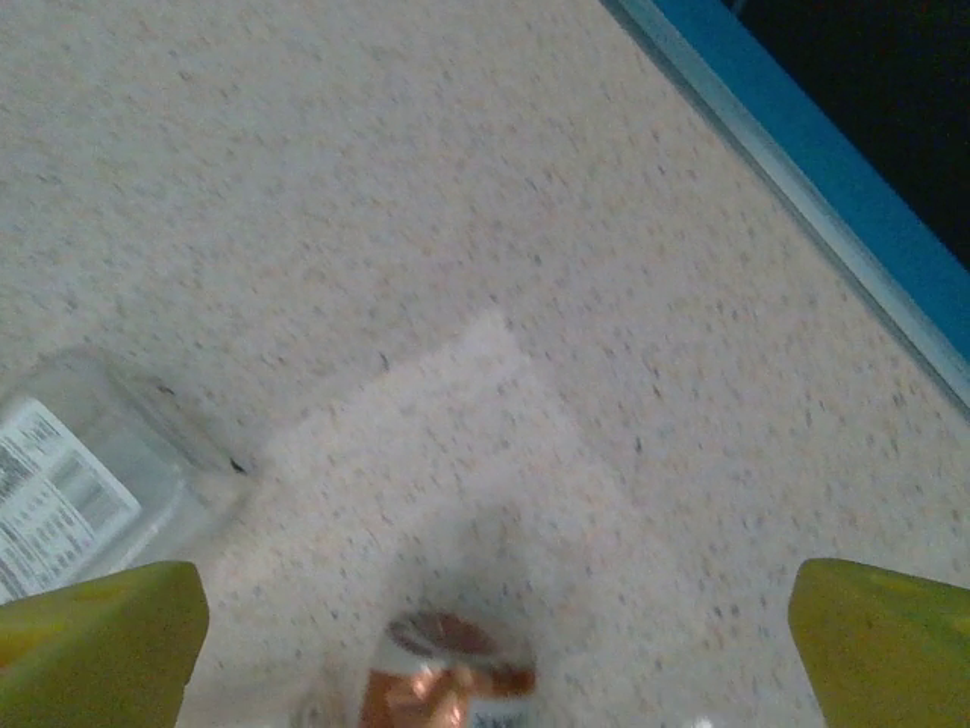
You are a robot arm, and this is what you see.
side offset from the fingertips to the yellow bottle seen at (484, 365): no yellow bottle visible
